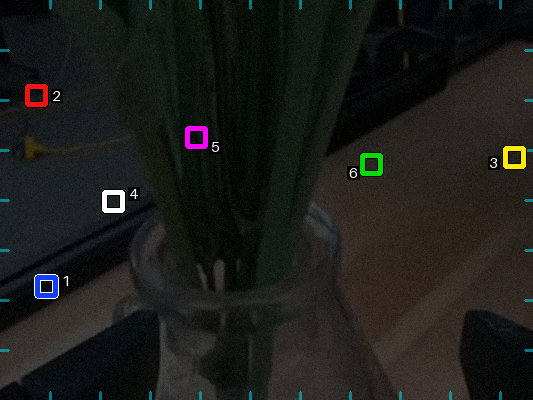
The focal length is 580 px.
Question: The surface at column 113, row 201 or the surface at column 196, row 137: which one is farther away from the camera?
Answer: the surface at column 113, row 201

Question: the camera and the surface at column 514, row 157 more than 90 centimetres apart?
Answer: no

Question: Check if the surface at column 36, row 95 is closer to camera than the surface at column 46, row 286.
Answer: no

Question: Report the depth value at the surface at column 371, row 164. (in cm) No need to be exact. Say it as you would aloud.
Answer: forty-three centimetres

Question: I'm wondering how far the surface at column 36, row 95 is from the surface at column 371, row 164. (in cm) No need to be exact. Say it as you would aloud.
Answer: two hundred ninety-seven centimetres

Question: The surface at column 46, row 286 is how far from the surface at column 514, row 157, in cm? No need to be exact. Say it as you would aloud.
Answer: thirty-three centimetres

